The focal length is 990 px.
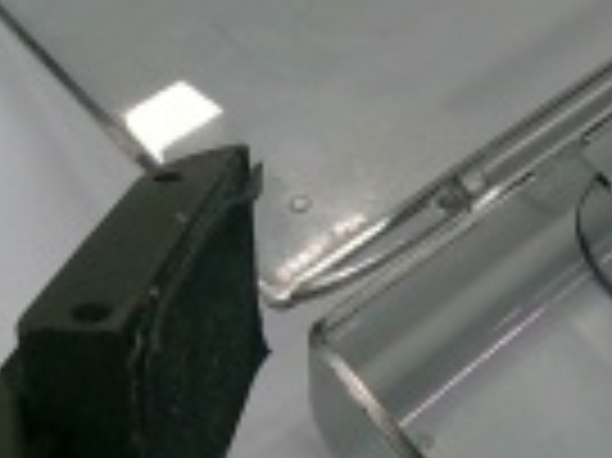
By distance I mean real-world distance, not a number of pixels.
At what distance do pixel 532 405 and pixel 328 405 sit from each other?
0.142 ft

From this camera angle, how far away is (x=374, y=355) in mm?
173

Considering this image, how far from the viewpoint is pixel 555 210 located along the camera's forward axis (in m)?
0.181

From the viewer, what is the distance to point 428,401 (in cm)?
17.2

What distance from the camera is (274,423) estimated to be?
172 mm

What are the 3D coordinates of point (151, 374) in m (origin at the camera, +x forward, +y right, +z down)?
(0.077, -0.011, 0.011)

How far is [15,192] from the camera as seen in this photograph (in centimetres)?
19.3

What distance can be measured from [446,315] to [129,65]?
8.3 centimetres

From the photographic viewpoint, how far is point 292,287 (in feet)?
0.454

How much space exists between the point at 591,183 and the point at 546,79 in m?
0.033

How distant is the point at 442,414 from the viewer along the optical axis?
17.1 cm

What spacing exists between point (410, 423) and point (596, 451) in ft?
0.108

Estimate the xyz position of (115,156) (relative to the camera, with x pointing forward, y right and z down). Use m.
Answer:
(0.196, -0.036, -0.014)

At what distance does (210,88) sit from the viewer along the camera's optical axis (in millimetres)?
203

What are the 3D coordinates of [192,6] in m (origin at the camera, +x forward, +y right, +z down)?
(0.212, -0.023, -0.047)

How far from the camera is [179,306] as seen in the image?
0.083 meters
